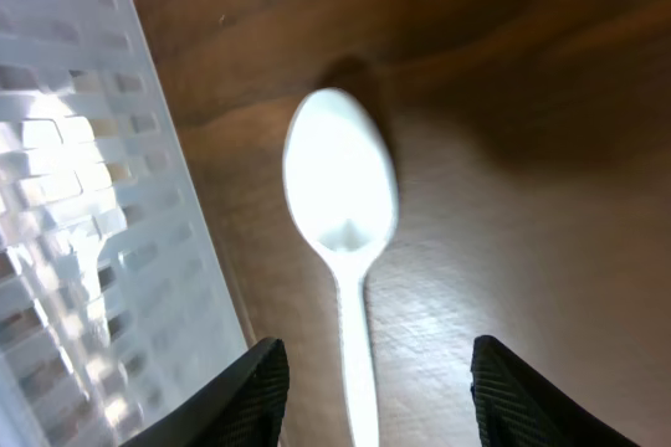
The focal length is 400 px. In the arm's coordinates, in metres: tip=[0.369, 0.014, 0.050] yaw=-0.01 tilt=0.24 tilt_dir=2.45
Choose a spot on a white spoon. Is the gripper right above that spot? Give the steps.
White spoon: pixel (339, 178)
Going straight down, the gripper lands at: (403, 268)
Error right in the image ≈ -0.022 m
Error up in the image ≈ 0.036 m
Image right, in the arm's axes = (cos(yaw), sin(yaw)) = (cos(-0.01), sin(-0.01)) = (1.000, -0.010)
Image up, in the arm's axes = (-sin(yaw), cos(yaw)) = (0.010, 1.000)
Move = error right × image right + error up × image up = -0.022 × (1.000, -0.010) + 0.036 × (0.010, 1.000) = (-0.022, 0.036) m
Goal = tip + move = (0.369, 0.014) + (-0.022, 0.036) = (0.347, 0.050) m
Distance to move = √((-0.022)² + 0.036²) = 0.042 m
Lined up (within 0.02 m)? 0.042 ≥ 0.02, so no
